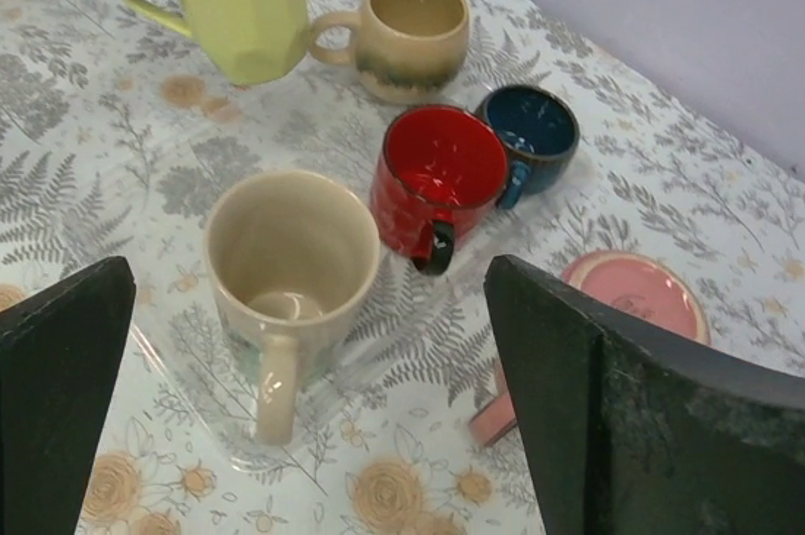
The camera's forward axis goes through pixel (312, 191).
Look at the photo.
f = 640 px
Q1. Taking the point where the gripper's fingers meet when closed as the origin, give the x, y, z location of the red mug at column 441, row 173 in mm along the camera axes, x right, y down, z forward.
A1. (104, -33, 355)

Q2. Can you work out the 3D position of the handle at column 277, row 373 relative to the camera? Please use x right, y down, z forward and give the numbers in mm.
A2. (-17, 87, 303)

